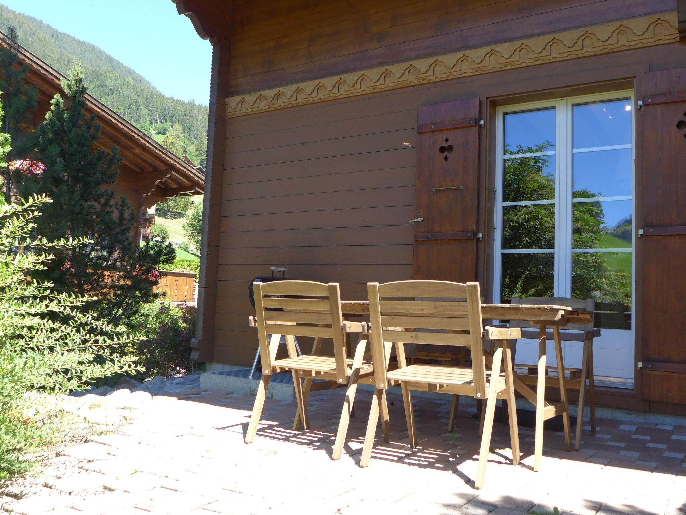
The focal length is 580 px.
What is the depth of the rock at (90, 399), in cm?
381.6
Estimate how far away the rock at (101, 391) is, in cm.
495.3
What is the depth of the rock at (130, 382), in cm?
555.1
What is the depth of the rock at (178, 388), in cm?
540.2
